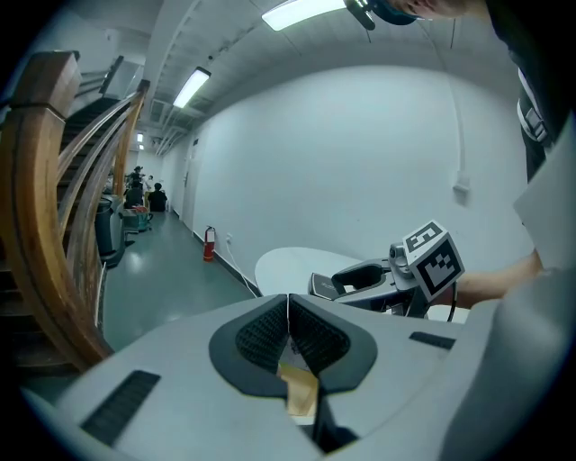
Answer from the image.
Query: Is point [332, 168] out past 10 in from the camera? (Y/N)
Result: Y
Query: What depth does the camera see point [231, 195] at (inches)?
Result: ~59.0 in
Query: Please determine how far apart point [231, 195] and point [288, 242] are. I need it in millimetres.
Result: ~924 mm
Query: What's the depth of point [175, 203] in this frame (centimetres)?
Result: ~331.6 cm
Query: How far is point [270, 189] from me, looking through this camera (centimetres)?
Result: ~115.4 cm
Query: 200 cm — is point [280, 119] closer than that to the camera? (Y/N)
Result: Y
